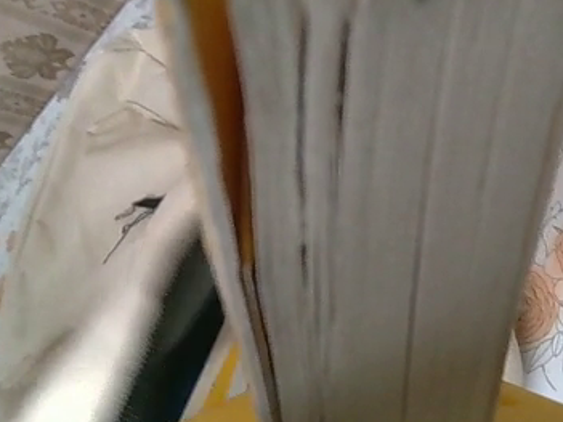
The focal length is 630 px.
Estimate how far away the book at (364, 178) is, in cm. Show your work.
Actual size: about 2.7 cm
Endpoints: (187, 130), (539, 227)
Size in pixels = sqrt((539 - 187)^2 + (227 - 130)^2) = 365 px
Depth = focal length * actual size / size in pixels = 630 * 2.7 / 365 = 4.7 cm
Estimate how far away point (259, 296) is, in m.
0.05
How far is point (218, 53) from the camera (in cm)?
4.2
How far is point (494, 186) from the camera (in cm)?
4.5
